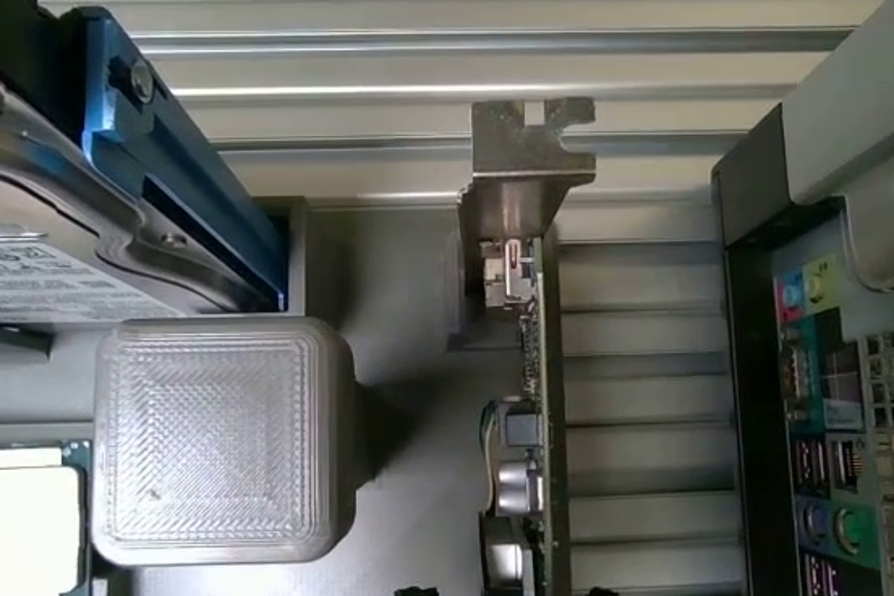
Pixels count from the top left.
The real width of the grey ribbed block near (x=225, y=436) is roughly 29 mm.
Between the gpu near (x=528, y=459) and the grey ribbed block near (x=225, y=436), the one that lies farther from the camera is the gpu.
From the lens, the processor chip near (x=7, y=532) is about 190 mm away.
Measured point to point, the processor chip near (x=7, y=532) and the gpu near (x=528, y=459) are 162 mm apart.
